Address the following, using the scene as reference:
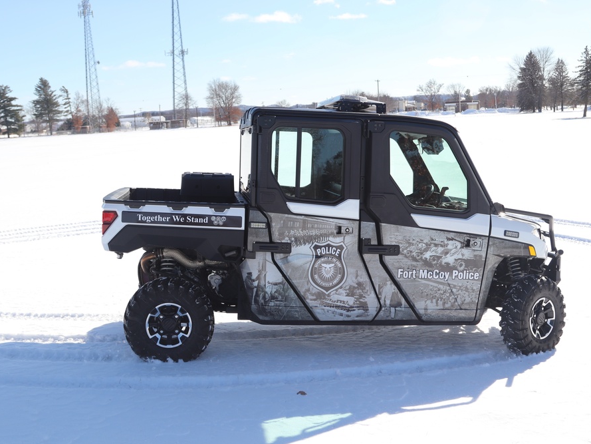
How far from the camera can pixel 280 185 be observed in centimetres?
483

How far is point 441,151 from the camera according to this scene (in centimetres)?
497

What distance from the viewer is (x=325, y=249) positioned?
4915 mm

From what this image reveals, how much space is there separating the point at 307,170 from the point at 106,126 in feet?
230

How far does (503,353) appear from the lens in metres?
5.26

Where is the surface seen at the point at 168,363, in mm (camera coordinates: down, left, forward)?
(1190, 1072, 4985)

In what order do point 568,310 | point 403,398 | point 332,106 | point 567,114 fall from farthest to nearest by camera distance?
point 567,114 > point 568,310 > point 332,106 > point 403,398

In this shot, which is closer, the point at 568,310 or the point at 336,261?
the point at 336,261

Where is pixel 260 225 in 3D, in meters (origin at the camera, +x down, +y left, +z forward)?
(0.03, 0.28, 4.87)

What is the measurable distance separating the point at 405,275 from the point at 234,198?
1866mm

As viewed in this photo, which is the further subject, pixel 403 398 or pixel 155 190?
pixel 155 190

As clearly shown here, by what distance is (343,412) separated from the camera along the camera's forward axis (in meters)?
4.21

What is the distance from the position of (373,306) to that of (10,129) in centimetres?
8468

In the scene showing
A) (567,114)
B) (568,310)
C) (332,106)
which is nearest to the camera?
(332,106)

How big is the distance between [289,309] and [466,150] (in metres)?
2.01

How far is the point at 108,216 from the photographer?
490 cm

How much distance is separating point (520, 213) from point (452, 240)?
1.22 metres

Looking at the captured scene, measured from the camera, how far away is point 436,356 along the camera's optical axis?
16.9 feet

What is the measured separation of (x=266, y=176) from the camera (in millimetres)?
4804

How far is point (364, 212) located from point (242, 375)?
1.66 meters

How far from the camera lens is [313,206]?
484 cm

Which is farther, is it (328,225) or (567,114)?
(567,114)

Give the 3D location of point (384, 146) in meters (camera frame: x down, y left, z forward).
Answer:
(-0.62, -0.73, 4.87)
